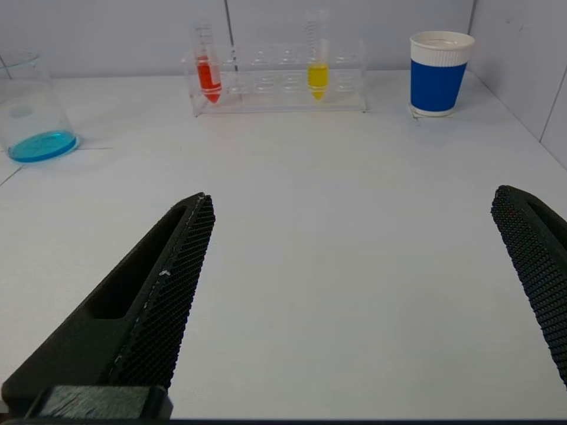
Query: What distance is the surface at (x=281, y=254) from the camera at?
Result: I'd say 308 millimetres.
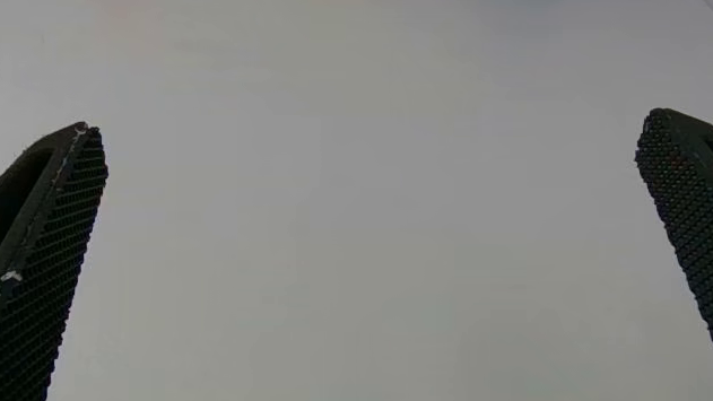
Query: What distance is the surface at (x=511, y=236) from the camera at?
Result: I'd say 311 millimetres.
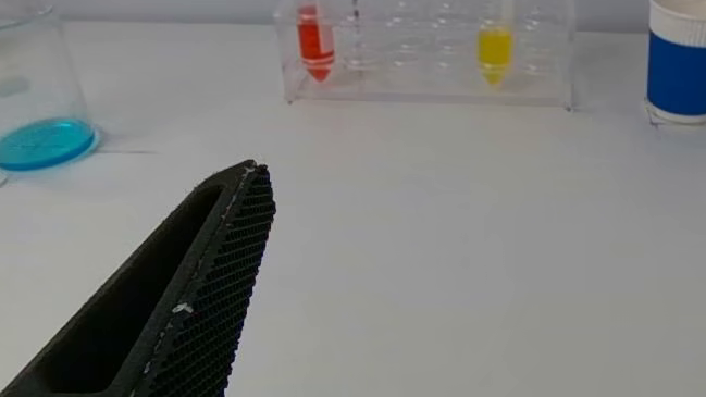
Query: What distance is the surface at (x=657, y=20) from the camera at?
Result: I'd say 492 millimetres.
